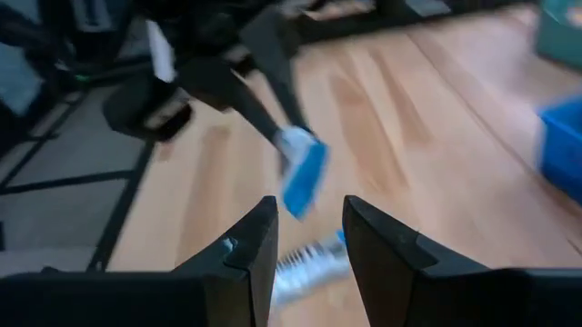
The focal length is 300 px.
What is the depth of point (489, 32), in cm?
43.5
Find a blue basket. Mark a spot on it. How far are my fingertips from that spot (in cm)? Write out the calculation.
Where the fingertips would meet: pixel (317, 211), depth ≈ 10.9 cm
Blue basket: pixel (562, 116), depth ≈ 22.5 cm
Forward = object depth - fingertip depth = 22.5 - 10.9 = 11.6 cm
Right of the fingertips ≈ 20.0 cm
Down from the fingertips ≈ -5.3 cm
Straight-line distance = √(forward² + right² + down²) = √(11.6² + 20.0² + (-5.3)²) = 23.7 cm
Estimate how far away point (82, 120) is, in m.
2.176
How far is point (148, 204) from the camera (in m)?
0.303
